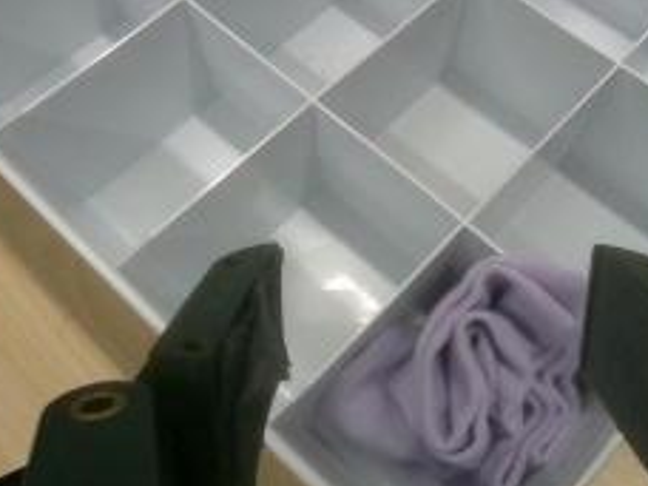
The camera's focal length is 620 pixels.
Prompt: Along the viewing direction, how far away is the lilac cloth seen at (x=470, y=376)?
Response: 6.2 inches

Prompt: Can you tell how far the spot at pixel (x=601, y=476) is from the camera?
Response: 7.7 inches

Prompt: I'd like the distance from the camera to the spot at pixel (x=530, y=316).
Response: 6.2 inches

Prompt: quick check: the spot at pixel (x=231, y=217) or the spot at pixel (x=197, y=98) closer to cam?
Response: The spot at pixel (x=231, y=217)

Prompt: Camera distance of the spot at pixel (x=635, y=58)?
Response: 8.5 inches

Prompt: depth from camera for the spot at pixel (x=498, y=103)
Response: 9.9 inches

